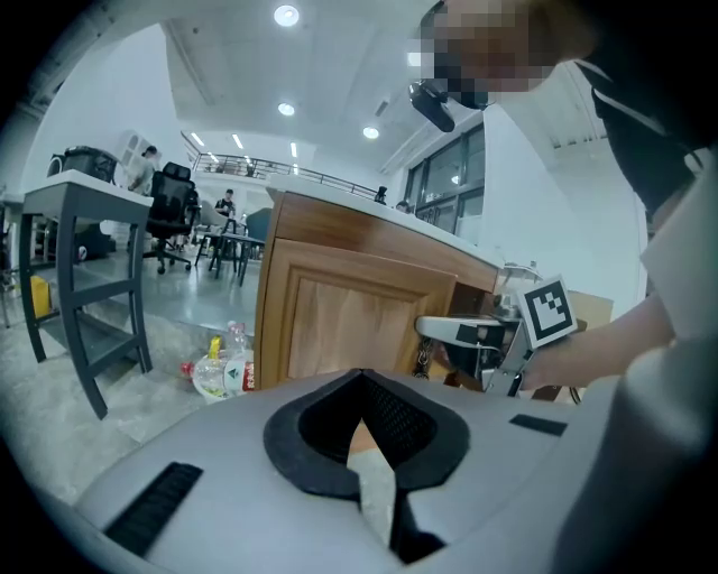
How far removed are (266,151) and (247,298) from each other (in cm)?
605.0

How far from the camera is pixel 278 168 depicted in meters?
4.746

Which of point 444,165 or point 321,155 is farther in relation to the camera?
point 321,155

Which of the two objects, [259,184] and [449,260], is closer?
[449,260]

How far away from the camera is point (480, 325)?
0.539 ft

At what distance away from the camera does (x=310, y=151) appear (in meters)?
4.833

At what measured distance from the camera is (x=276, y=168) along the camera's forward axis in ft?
15.493

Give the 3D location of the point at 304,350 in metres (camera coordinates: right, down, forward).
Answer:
(-0.096, 0.118, 0.285)

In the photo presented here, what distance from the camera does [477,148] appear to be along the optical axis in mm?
2768

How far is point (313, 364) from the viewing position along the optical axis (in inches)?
11.30

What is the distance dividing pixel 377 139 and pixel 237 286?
19.642ft

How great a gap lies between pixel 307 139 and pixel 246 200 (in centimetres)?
288.9

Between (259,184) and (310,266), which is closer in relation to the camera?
(310,266)

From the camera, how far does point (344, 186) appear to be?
5.646m

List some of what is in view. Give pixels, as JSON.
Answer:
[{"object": "wooden cabinet", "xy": [337, 325]}, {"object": "dark table", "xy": [70, 260]}]

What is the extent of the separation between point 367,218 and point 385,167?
690.1 centimetres

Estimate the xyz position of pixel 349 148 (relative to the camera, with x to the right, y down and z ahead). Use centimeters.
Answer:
(-30.3, -483.0, 503.1)

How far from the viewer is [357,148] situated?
16.426 feet
